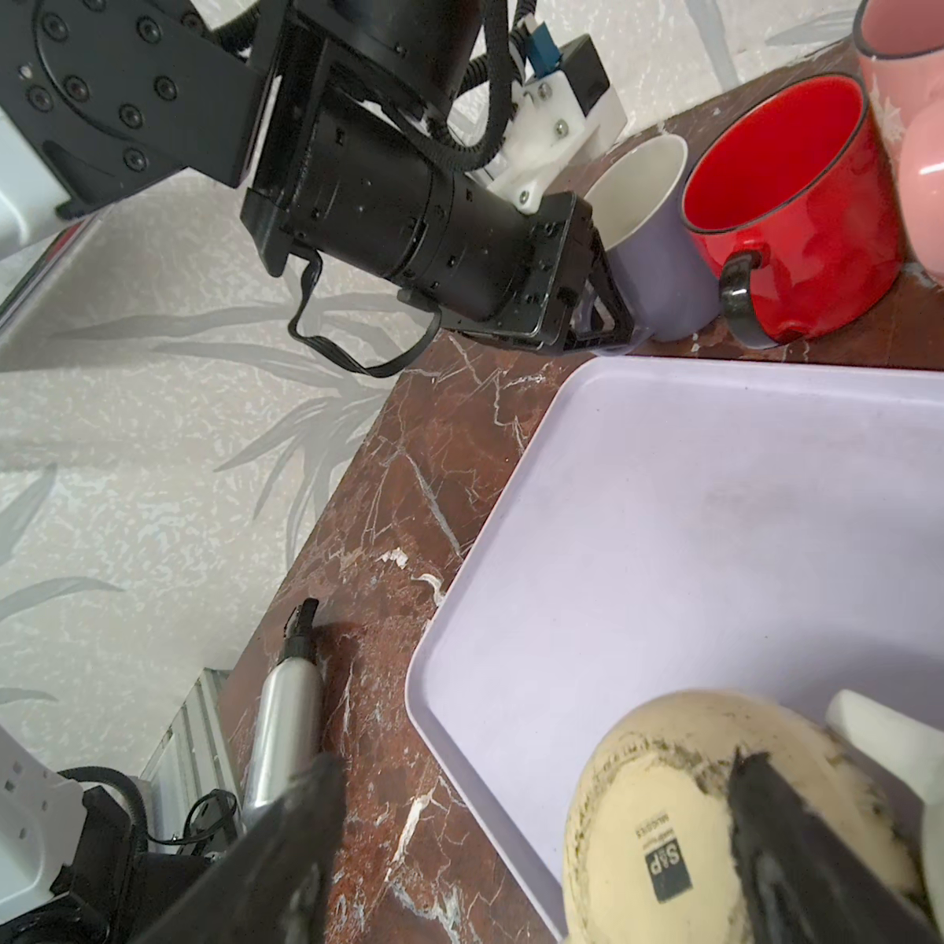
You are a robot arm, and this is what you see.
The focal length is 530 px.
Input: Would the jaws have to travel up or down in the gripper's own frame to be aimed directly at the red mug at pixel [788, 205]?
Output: Up.
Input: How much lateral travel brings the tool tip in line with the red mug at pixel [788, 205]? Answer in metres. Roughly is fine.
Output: 0.11 m to the right.
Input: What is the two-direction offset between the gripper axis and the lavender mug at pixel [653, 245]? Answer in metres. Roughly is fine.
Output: 0.07 m to the right, 0.06 m up.
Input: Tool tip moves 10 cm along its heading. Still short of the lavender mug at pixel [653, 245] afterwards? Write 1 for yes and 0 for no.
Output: 1
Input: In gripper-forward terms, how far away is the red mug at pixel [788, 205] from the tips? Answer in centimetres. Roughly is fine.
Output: Approximately 19 cm.
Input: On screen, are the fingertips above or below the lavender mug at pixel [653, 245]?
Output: Below.
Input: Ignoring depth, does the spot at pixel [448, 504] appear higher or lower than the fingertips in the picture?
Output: Higher.
